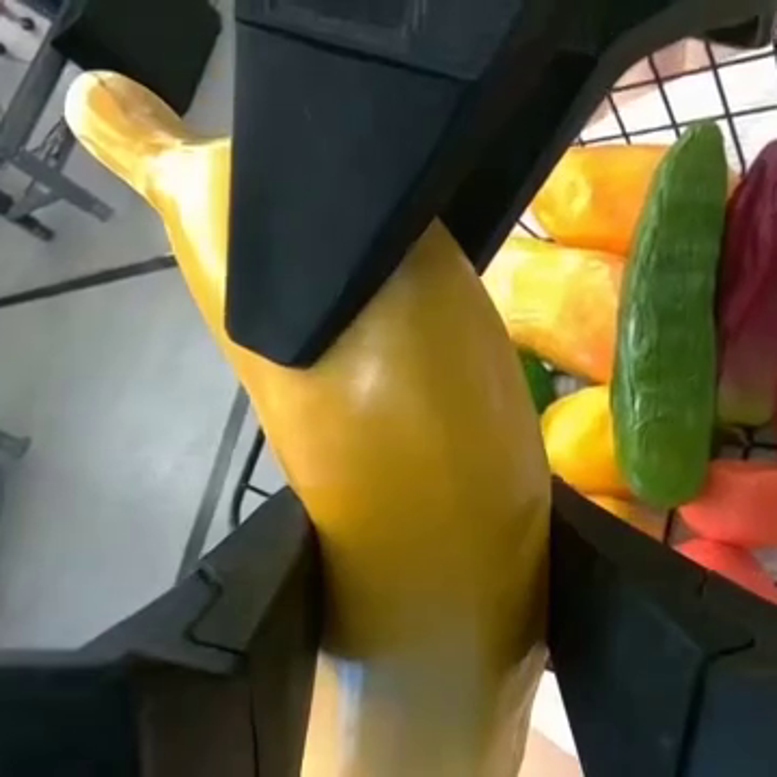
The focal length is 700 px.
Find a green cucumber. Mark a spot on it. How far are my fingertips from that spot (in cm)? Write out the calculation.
Where the fingertips would meet: at (440, 516), depth ~ 11.0 cm
Green cucumber: at (665, 326), depth ~ 27.2 cm
Ahead = object depth - fingertip depth = 27.2 - 11.0 = 16.2 cm
Right of the fingertips ~ 10.3 cm
Down from the fingertips ~ -4.5 cm
Total distance = sqrt(ahead**2 + right**2 + down**2) = sqrt(16.2**2 + 10.3**2 + (-4.5)**2) = 19.7 cm
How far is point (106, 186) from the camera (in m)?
3.480
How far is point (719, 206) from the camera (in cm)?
28.7
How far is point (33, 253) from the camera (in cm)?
377.5
